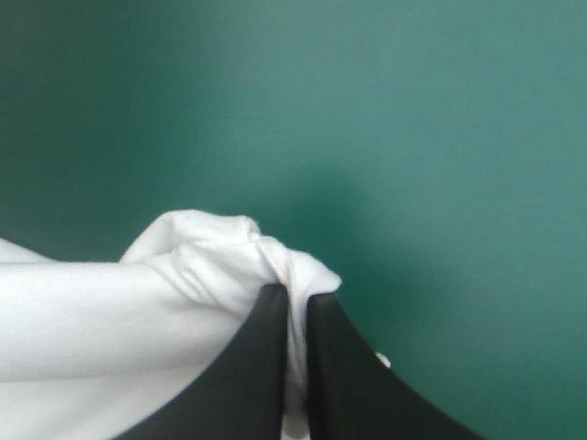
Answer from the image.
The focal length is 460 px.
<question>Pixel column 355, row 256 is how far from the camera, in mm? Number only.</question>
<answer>178</answer>
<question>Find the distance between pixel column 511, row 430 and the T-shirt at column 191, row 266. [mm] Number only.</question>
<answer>134</answer>
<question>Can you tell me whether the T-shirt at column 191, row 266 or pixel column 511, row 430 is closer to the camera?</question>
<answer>T-shirt at column 191, row 266</answer>
